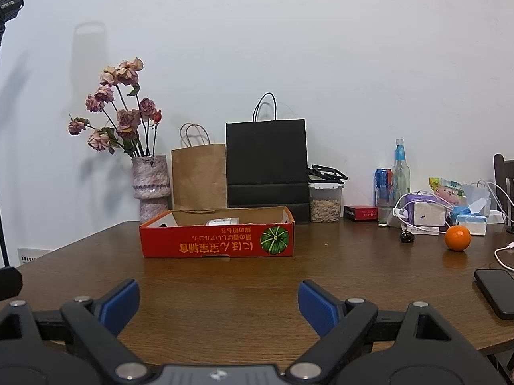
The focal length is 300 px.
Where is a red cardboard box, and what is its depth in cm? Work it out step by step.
Position in the image: (264, 232)
Edges: (140, 233), (293, 231)
Apparent size = sqrt((293 - 140)^2 + (233 - 231)^2) = 153 px
True size: about 32.4 cm
Distance = focal length * true size / apparent size = 300 * 32.4 / 153 = 63.5 cm
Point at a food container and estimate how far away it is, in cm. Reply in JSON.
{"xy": [324, 193], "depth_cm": 89.0}
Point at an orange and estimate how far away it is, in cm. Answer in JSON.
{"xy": [457, 236], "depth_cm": 48.9}
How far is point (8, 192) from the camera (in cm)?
130.9
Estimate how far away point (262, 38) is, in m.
0.928
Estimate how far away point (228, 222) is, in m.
0.774
